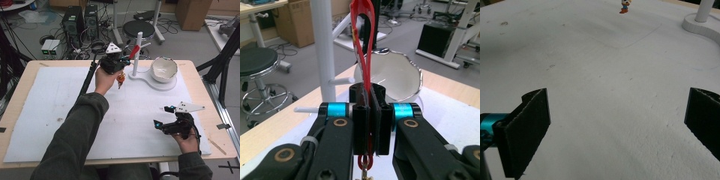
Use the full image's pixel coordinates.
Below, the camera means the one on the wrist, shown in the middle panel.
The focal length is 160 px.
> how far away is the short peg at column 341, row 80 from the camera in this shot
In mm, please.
177
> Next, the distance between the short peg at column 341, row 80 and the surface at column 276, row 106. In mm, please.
1142
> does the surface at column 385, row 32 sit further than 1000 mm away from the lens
yes
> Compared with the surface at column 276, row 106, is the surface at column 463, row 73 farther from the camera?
yes
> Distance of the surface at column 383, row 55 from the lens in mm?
334
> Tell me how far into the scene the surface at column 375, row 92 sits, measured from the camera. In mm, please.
100
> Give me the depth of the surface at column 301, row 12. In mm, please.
1832
